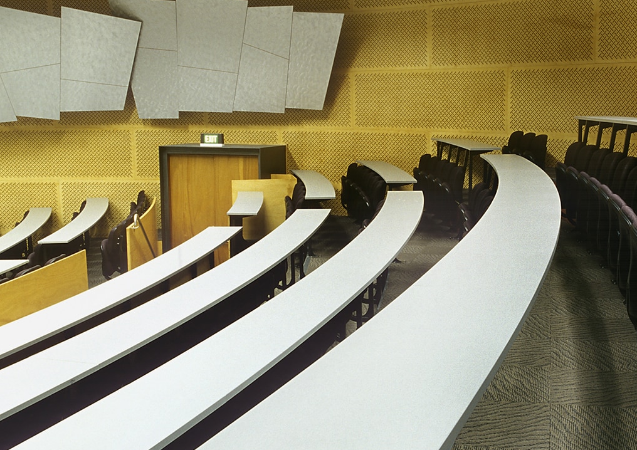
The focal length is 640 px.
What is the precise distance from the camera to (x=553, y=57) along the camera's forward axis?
4.97 metres

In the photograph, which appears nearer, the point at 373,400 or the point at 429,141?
the point at 373,400

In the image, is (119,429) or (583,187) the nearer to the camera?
(119,429)

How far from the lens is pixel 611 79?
465 centimetres

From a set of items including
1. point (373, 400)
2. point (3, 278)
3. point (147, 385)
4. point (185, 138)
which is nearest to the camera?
point (373, 400)

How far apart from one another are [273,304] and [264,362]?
0.30m

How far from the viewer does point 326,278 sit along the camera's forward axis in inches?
58.3

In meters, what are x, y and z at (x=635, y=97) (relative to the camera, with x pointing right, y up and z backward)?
(2.36, 0.95, -4.52)

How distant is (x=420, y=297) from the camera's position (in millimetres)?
1102

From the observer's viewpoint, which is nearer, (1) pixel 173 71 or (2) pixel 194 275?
(2) pixel 194 275

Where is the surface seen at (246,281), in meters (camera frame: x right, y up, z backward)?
(-0.17, -0.14, -1.60)

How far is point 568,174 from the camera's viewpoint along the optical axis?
10.9 ft

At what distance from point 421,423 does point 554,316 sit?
1.65 meters

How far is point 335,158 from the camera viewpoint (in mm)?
6331

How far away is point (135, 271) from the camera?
202 cm

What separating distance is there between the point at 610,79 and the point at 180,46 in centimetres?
402

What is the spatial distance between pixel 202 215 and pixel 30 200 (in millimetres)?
2072

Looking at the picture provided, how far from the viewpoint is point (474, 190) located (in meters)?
3.93

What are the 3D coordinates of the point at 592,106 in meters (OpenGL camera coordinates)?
(2.14, 0.92, -4.78)

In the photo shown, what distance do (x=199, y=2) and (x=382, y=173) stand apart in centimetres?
316

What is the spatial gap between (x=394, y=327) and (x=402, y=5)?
5311 millimetres

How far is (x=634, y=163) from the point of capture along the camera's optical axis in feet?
8.00

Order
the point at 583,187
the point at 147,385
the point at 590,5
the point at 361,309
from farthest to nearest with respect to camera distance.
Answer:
the point at 590,5 > the point at 583,187 > the point at 361,309 > the point at 147,385
